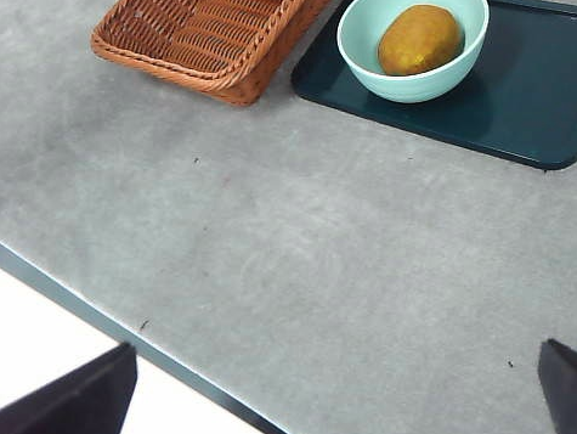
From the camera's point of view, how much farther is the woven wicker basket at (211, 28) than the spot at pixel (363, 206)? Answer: 15.5 centimeters
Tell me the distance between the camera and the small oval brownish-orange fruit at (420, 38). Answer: 43.3 centimeters
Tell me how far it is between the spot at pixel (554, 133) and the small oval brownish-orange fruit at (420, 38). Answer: 12.8 centimeters
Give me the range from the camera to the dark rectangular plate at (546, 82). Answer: 42.8 centimeters
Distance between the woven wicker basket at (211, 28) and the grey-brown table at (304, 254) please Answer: 29.0 centimeters
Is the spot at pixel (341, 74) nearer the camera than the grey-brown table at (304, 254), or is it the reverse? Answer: The grey-brown table at (304, 254)
